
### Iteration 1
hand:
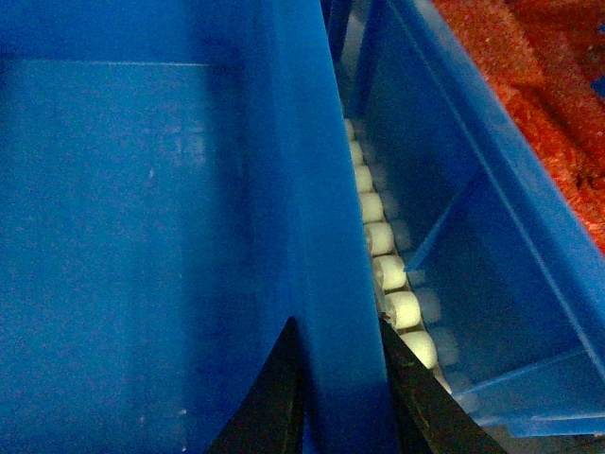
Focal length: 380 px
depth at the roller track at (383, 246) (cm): 31.1

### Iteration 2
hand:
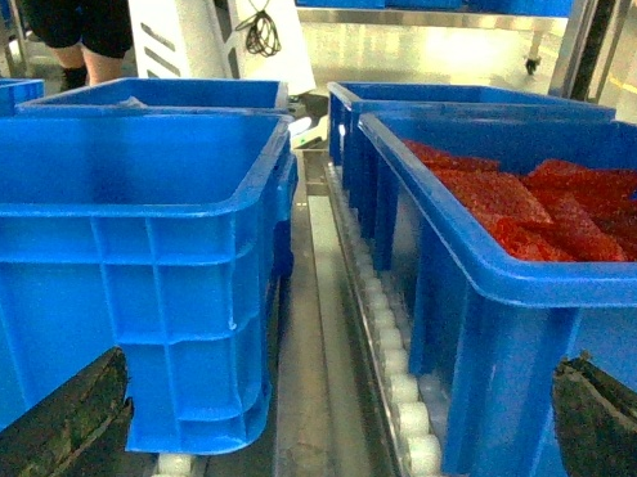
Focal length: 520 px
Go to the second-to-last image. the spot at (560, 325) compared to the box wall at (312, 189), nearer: box wall at (312, 189)
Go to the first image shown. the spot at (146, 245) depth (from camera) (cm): 23.4
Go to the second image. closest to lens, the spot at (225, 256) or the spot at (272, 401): spot at (225, 256)
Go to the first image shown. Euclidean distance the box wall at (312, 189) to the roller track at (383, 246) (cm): 23.5
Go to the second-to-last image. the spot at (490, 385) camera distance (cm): 23.8
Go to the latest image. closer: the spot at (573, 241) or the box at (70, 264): box at (70, 264)
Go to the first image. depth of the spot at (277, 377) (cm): 7.2
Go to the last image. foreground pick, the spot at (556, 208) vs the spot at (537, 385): spot at (537, 385)
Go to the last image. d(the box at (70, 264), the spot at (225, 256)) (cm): 8.3
